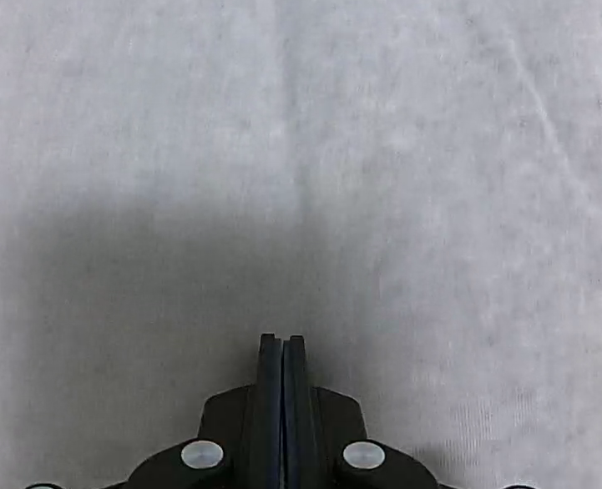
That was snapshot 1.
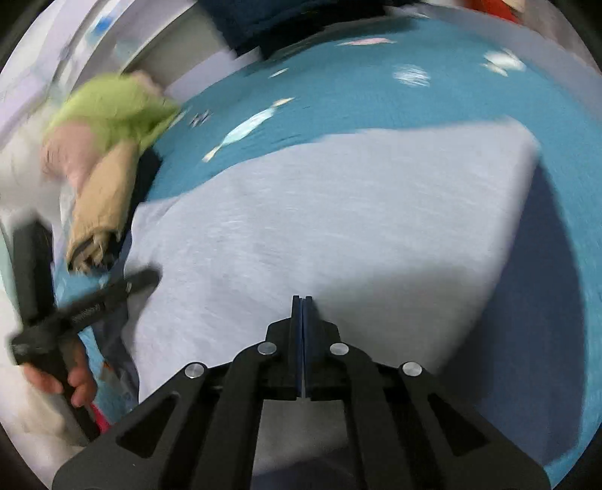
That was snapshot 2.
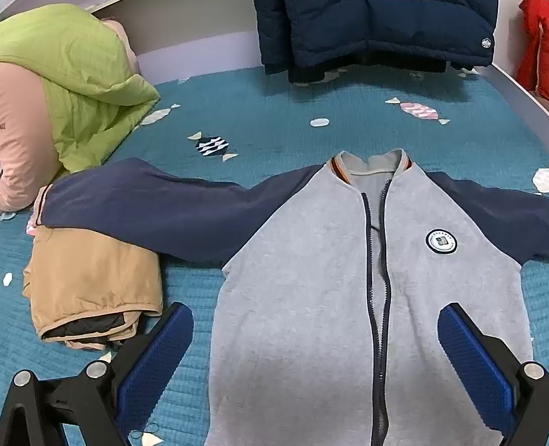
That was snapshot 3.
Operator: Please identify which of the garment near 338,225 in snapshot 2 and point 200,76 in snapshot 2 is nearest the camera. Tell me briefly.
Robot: The nearer one is the garment near 338,225 in snapshot 2.
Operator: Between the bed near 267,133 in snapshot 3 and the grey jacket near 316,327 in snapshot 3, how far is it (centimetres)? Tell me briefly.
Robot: The distance is about 46.9 cm.
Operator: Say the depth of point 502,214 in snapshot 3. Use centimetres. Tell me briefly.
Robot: About 42.2 cm from the camera.
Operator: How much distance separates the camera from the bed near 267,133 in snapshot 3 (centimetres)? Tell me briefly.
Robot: Depth: 69.1 cm.
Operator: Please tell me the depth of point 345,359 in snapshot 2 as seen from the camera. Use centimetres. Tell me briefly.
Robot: Roughly 7.1 cm from the viewpoint.
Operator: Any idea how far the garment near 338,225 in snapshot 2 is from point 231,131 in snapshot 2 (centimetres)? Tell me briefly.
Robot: The distance is about 34.2 cm.
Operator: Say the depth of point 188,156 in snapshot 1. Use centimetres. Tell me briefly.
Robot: Close to 13.0 cm.
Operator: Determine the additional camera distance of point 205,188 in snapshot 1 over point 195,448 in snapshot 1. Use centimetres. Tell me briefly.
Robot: Approximately 5.3 cm.
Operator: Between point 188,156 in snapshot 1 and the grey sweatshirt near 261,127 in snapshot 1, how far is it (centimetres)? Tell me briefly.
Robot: I get 2.0 cm.
